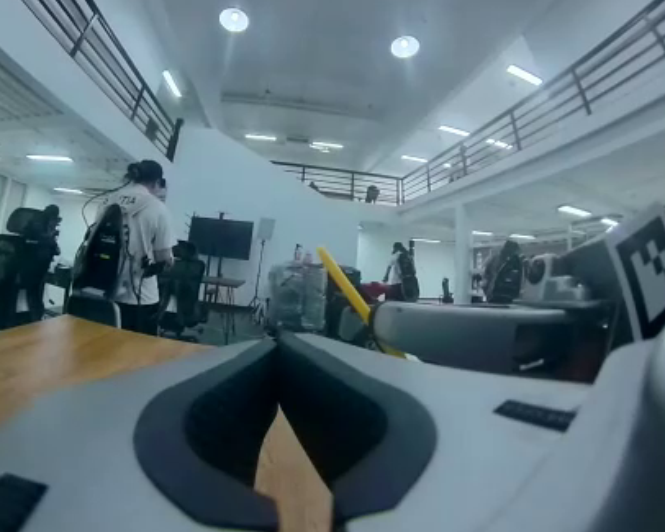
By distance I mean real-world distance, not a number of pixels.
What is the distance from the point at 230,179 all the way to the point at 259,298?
2.196 metres

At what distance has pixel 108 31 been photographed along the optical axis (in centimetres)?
120.0

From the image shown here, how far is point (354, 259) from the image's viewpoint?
471.2 cm

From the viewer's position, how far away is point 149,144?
8.858ft

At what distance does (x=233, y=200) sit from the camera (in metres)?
3.966

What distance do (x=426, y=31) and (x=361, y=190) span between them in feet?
13.992

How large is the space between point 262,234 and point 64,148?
3.586 m

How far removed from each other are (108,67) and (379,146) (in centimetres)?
762.5

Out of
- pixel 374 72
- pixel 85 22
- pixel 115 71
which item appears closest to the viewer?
pixel 85 22

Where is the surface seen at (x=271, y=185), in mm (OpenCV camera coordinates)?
(-1083, -1449, 4205)

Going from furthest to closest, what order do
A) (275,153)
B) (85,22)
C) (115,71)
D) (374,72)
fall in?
(275,153)
(374,72)
(115,71)
(85,22)

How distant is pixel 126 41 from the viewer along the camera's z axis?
1684 millimetres

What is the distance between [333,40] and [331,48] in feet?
0.709

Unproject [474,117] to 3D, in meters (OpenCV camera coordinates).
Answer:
(4.067, -3.794, 5.817)

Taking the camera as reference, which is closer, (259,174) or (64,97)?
(64,97)

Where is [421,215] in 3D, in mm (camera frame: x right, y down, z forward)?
(2027, -1084, 5534)

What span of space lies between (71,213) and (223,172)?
4618 millimetres

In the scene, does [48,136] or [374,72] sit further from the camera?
[374,72]

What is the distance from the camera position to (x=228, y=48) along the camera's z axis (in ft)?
11.304

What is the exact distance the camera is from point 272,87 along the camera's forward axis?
4862mm

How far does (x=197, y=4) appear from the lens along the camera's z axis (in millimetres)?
2260

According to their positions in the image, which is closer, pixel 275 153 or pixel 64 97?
pixel 64 97

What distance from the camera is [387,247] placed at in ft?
22.895
